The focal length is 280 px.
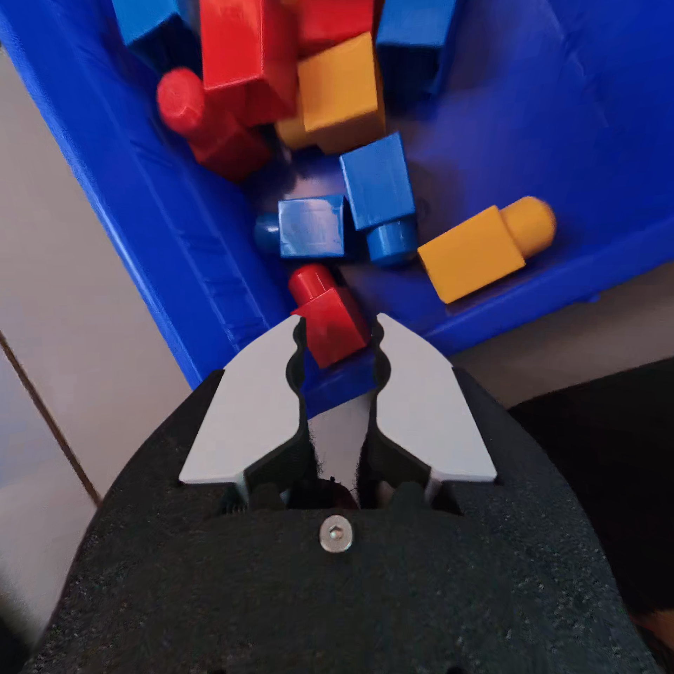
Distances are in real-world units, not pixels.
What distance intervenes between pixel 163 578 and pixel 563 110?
22.3 cm

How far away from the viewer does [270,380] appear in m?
0.09

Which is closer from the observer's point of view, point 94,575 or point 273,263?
point 94,575

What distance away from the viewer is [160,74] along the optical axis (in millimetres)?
147

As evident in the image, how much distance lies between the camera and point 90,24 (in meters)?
0.14

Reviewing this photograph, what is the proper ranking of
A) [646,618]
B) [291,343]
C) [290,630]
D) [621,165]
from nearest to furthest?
[290,630]
[291,343]
[621,165]
[646,618]

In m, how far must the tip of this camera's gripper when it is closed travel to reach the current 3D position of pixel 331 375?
0.03

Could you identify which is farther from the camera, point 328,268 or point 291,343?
point 328,268

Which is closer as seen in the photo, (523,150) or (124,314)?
(523,150)

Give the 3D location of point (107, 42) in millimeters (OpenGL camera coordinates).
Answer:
(-114, 147, -141)

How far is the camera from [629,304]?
0.482 ft

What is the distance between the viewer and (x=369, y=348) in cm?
16.0

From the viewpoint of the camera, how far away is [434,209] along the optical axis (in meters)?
0.16

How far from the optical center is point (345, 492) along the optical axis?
0.494 feet

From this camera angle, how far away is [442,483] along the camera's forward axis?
0.06 metres

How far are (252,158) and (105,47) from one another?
7.8 centimetres

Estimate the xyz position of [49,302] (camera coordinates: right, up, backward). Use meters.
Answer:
(-0.271, 0.033, -0.267)

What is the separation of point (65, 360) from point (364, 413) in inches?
11.67

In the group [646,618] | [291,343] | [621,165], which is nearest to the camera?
[291,343]

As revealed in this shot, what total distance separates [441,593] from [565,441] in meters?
0.15

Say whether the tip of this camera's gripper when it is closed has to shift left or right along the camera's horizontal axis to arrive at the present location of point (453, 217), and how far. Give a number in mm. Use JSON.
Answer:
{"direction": "right", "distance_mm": 66}

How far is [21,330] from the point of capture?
285 millimetres

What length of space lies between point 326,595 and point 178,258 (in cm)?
12.7

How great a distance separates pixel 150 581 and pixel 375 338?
0.327 ft

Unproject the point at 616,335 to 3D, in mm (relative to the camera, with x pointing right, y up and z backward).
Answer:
(149, 1, -151)

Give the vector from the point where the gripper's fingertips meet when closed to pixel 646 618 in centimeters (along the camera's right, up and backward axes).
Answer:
(17.7, -16.9, -1.8)

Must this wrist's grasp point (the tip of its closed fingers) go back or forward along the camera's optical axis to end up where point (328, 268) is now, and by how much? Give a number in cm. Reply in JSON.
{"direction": "forward", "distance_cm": 4.0}
